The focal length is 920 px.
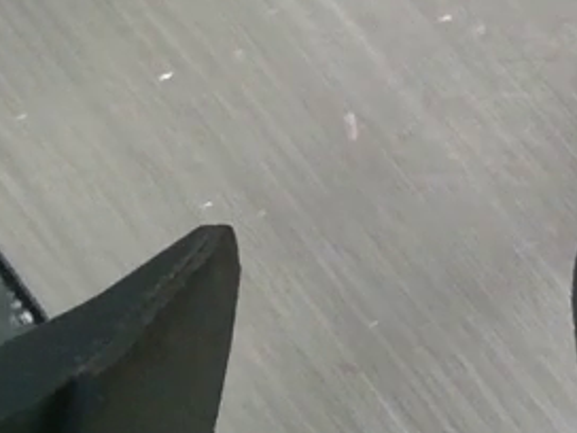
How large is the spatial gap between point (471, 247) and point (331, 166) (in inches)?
2.18

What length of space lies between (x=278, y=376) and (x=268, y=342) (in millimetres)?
14

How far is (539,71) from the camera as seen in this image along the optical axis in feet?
0.871

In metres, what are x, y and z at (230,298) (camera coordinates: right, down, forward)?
(-0.008, 0.012, 0.145)

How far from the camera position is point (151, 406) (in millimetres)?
105

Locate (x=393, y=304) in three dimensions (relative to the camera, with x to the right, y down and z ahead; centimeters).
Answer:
(3.7, 3.0, 31.9)

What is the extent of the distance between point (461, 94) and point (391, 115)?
0.085 feet

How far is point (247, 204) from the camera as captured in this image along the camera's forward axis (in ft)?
1.111

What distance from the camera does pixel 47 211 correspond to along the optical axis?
394mm

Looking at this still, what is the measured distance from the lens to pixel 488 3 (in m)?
0.267

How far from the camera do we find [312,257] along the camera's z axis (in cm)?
33.0

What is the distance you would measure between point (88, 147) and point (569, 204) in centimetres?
19.2

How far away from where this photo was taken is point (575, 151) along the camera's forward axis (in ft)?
0.876

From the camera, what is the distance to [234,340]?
36.1 cm

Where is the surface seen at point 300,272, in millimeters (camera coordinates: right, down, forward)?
(6, 20, 336)

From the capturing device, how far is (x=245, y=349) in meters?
0.360
